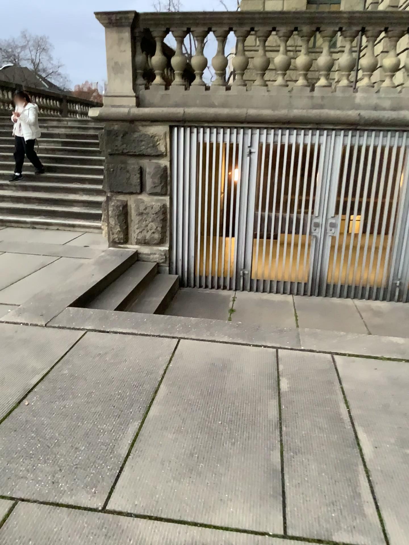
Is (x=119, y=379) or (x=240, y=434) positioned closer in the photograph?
(x=240, y=434)

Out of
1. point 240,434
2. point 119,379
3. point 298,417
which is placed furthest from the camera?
point 119,379

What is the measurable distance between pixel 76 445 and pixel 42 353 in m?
1.09

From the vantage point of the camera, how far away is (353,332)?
12.2ft

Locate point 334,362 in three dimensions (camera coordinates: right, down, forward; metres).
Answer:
(0.92, 0.67, 3.19)

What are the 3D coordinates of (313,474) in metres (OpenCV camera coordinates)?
(0.51, 0.97, 2.11)

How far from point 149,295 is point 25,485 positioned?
296 cm

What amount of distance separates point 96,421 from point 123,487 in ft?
1.71

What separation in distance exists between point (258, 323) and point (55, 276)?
227 cm

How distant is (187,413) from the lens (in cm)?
255

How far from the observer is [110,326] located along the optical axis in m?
3.67

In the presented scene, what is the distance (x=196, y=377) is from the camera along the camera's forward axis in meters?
2.95

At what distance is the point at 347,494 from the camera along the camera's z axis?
6.56 ft

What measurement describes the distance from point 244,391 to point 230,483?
2.61ft

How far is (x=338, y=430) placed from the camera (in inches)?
96.0

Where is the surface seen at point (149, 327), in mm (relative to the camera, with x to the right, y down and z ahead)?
(-441, 497, 3662)

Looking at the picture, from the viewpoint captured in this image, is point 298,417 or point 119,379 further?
point 119,379

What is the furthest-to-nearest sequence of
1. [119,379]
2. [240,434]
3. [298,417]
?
[119,379], [298,417], [240,434]

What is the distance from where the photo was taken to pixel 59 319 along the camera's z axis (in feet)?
12.3

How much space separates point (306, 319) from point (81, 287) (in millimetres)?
2231

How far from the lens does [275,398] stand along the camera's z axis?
8.96ft

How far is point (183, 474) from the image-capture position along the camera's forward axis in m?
2.08
